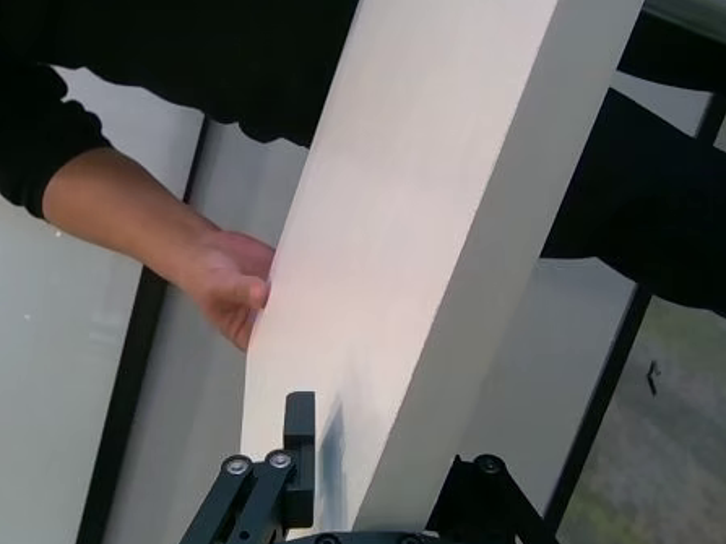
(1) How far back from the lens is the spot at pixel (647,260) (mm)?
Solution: 688 millimetres
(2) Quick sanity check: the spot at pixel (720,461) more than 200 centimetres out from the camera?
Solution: no
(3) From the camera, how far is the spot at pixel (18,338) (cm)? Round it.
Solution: 121 centimetres
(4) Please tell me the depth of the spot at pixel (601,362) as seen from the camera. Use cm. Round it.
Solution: 148 centimetres
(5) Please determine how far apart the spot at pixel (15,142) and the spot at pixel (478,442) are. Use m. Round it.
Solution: 1.20 metres
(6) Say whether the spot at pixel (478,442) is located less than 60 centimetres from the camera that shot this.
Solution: no
